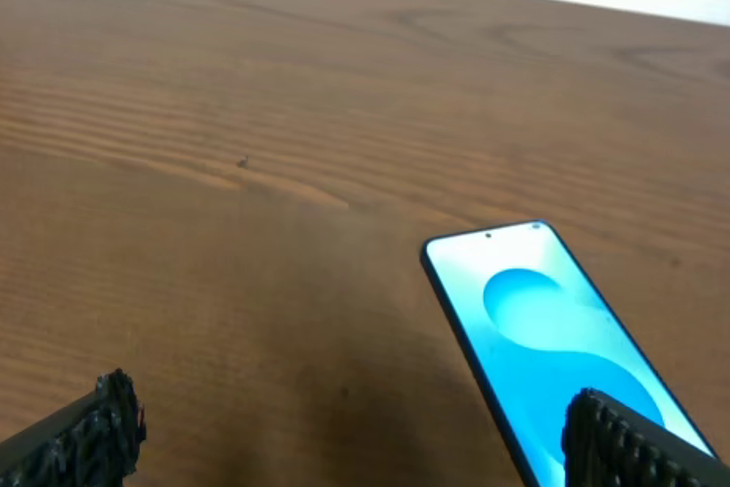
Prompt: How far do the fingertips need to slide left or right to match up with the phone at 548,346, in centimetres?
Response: Maybe 8.6 centimetres to the right.

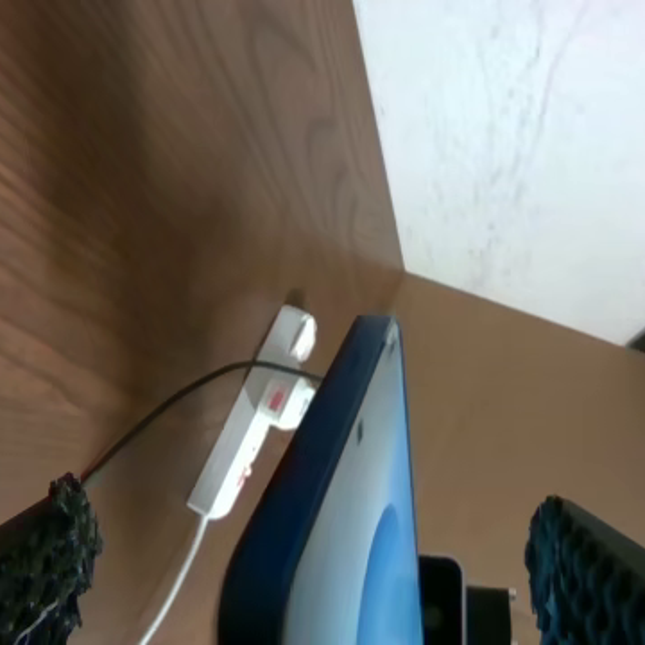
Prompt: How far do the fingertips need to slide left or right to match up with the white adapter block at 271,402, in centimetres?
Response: Maybe 3.8 centimetres to the left.

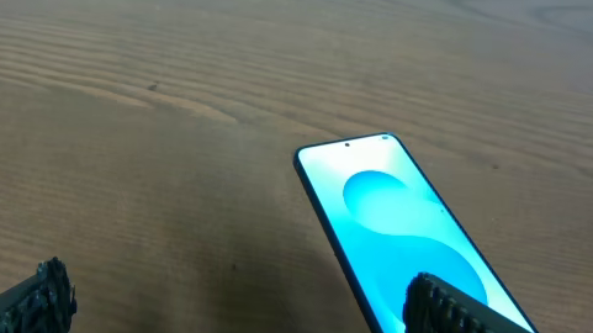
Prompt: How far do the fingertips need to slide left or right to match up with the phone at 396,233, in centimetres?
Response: Maybe 8.7 centimetres to the right.

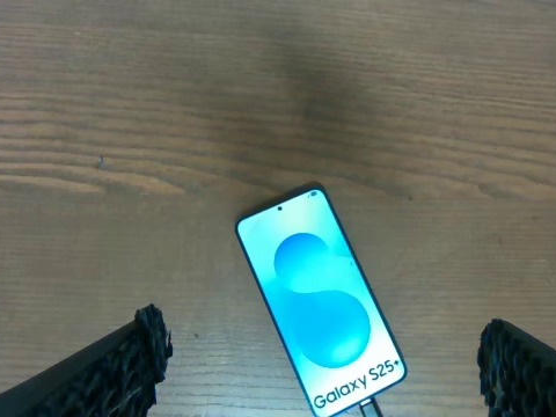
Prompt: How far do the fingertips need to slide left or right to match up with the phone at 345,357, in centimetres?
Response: Maybe 1.7 centimetres to the right.

